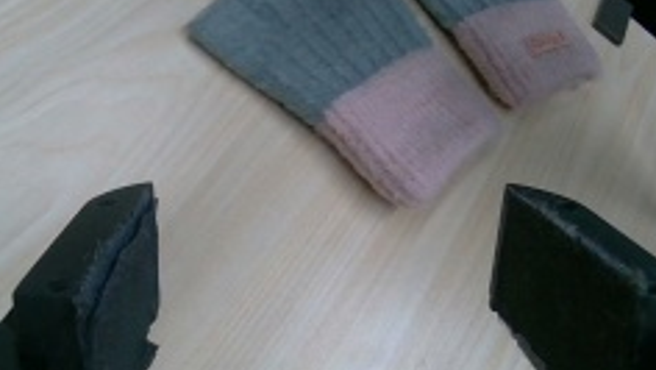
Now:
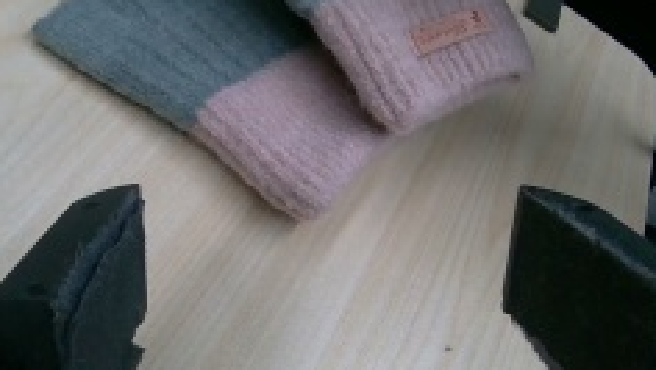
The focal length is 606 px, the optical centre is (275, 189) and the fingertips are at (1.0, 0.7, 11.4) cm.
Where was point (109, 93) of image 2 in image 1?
[249, 87]
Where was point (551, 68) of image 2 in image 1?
[613, 81]
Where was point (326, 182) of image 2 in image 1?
[427, 179]
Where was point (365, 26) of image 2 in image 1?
[492, 39]
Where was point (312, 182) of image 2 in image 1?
[417, 179]
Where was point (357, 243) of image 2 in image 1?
[441, 230]
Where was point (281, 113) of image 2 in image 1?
[392, 117]
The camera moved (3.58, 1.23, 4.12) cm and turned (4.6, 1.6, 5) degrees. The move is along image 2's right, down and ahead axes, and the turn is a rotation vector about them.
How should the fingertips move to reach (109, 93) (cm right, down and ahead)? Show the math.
Match in image 1: (249, 87)
Lens distortion: small
Without the rotation = (249, 87) rotated by (-4.6, -1.6, -5) degrees = (226, 140)
Disparity in x = 226 − 109 = 117 px
Pixels from centre = 226 − 275 = -49 px
Depth = (focal length × move right − pixels from centre × move ahead) / disparity = (606 × 3.58 − (-49) × 4.12) / 117 = (2169.48 − (-201.88)) / 117 = 2371.36 / 117 = 20.3 cm
Right of the camera = (x − centre x) × depth / focal length = (109 − 275) × 20.3 / 606 = -5.6 cm
Down from the camera = (y − centre y) × depth / focal length = (93 − 189) × 20.3 / 606 = -3.2 cm
From the fingertips = (right, down, depth) − fingertips = (-5.6, -3.2, 20.3) − (1.0, 0.7, 11.4) = (-6.6, -3.9, 8.9) cm
Between the fingers? no
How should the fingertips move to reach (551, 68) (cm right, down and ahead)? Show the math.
Match in image 1: (613, 81)
Lens distortion: small
Without the rotation = (613, 81) rotated by (-4.6, -1.6, -5) degrees = (579, 104)
Disparity in y = 104 − 68 = 36 px
Pixels from centre = 104 − 189 = -85 px
Depth = (focal length × move down − pixels from centre × move ahead) / disparity = (606 × 1.23 − (-85) × 4.12) / 36 = (745.38 − (-350.2)) / 36 = 1095.58 / 36 = 30.4 cm
Right of the camera ≈ 14.0 cm
Down from the camera ≈ -6.2 cm
From the fingertips = (right, down, depth) − fingertips = (14.0, -6.2, 30.4) − (1.0, 0.7, 11.4) = (13.0, -6.9, 19.0) cm
Between the fingers? no
